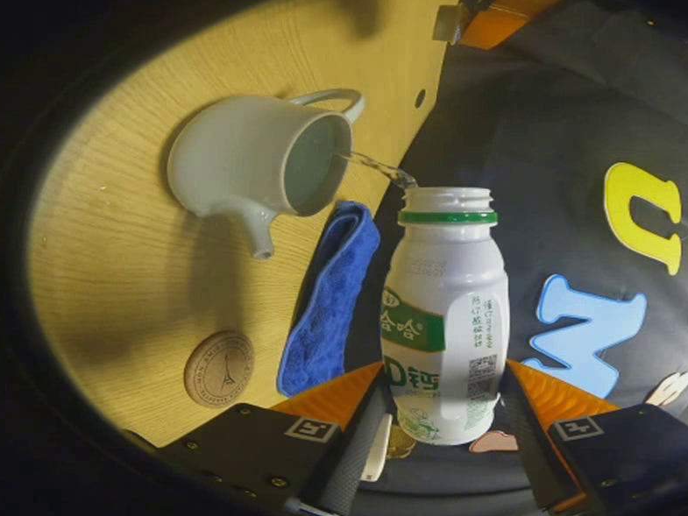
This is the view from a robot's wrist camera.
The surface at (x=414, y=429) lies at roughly 12 centimetres from the camera.
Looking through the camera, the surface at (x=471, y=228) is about 9 centimetres away.
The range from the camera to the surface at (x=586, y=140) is 30 centimetres.
